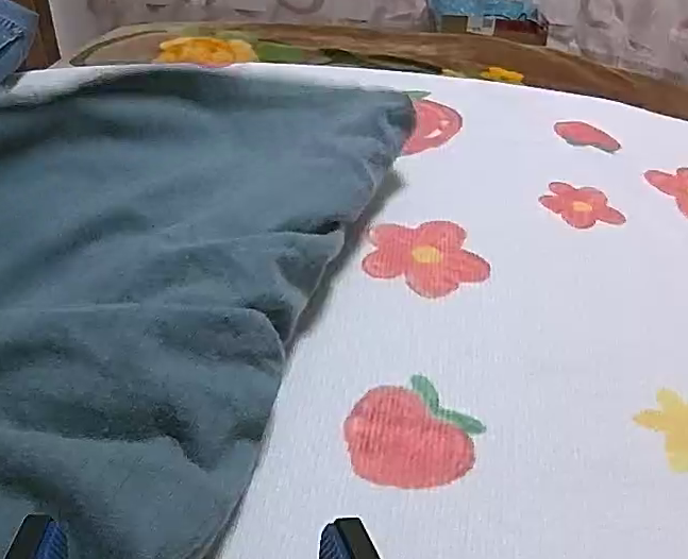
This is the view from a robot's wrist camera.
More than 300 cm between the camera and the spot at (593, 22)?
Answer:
No
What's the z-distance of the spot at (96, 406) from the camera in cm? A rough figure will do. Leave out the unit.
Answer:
13
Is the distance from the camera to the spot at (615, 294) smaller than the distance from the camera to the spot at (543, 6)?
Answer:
Yes
